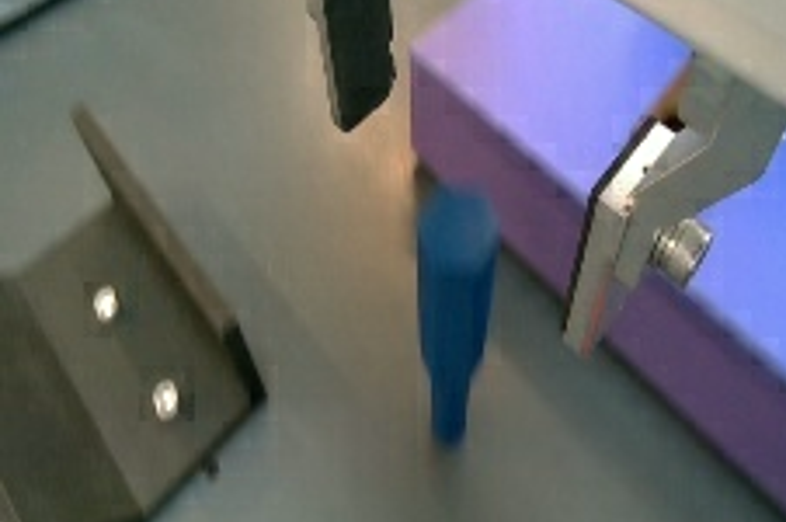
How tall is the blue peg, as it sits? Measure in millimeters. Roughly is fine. 99 mm
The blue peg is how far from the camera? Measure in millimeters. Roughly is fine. 145 mm
